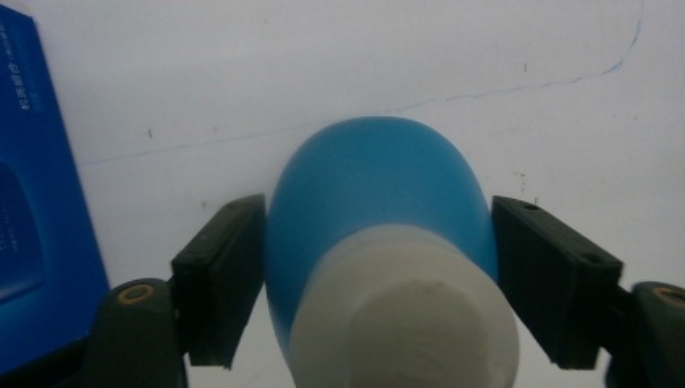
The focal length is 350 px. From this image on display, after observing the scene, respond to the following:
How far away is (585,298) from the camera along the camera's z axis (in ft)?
0.252

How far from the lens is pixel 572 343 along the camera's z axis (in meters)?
0.080

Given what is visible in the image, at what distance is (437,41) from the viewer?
0.700 ft

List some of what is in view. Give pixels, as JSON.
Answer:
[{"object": "sheet", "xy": [323, 67]}, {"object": "blue bottle", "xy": [380, 180]}]

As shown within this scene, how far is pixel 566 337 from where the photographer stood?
8.0cm

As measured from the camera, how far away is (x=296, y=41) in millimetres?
211

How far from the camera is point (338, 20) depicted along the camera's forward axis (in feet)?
0.688

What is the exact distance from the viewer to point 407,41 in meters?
0.213

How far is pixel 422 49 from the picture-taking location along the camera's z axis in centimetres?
21.4
